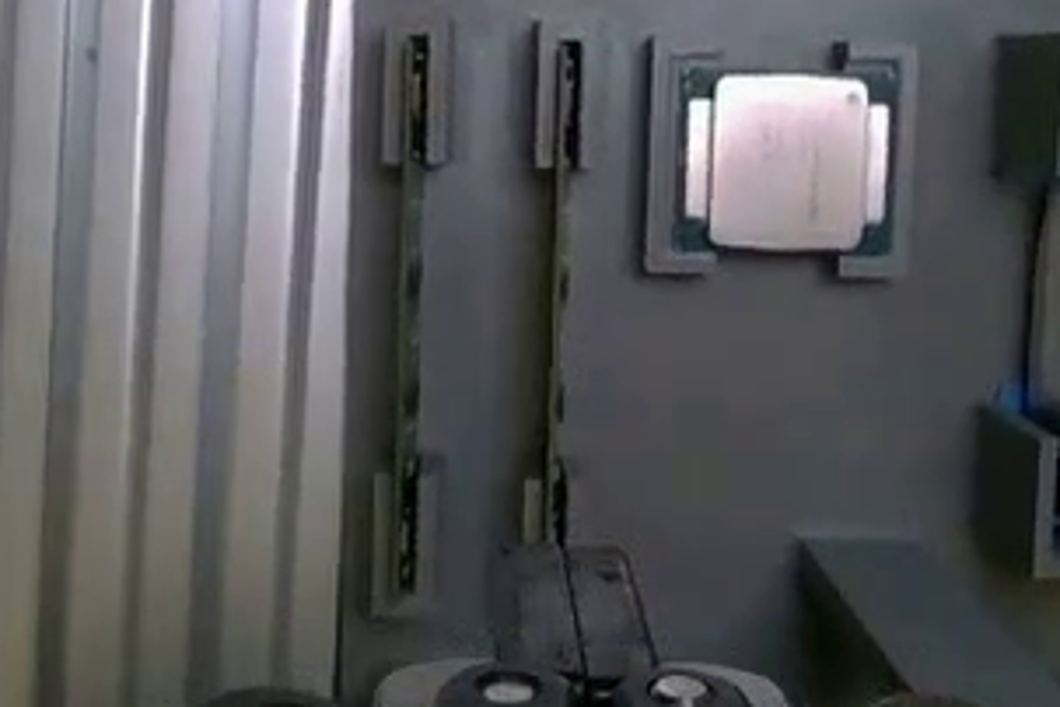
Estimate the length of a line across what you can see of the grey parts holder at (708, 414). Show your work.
Actual size ≈ 17.0 cm
Opposite edges: (352, 325), (1020, 346)
Apparent size = √((1020 − 352)² + (346 − 325)²) = 668 px
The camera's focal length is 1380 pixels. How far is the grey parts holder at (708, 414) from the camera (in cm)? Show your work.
Distance = focal length × actual size ÷ apparent size = 1380 × 17.0 ÷ 668 = 35.1 cm
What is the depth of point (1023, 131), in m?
0.327
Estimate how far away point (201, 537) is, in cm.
35.8
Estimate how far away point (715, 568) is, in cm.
35.2
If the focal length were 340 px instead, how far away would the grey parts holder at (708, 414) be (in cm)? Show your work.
Distance = focal length × actual size ÷ apparent size = 340 × 17.0 ÷ 668 = 8.7 cm
